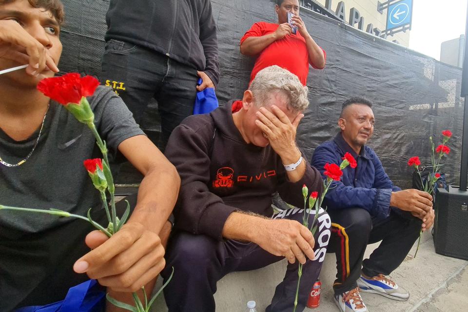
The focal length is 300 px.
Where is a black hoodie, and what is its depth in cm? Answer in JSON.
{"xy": [226, 173], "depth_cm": 110.4}
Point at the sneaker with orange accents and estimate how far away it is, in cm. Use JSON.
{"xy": [382, 287], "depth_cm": 144.2}
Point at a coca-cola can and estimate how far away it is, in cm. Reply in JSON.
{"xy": [315, 295], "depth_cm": 128.1}
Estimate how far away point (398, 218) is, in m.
1.501
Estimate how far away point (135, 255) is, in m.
0.558
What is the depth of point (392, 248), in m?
1.477
